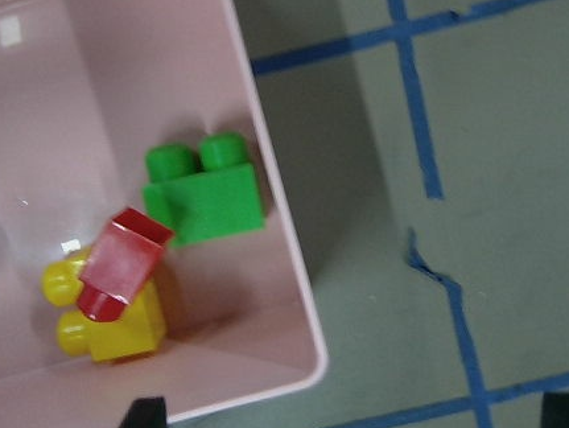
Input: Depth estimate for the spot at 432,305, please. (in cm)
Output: Relative to the camera, the spot at 432,305 sits at a depth of 38.2 cm.
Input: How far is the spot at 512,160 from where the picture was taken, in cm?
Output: The camera sees the spot at 512,160 at a depth of 36.5 cm.
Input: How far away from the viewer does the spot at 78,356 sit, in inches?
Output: Measured from the camera, the spot at 78,356 is 15.6 in away.
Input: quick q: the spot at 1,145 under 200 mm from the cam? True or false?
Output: false
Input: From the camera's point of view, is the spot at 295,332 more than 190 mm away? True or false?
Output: true
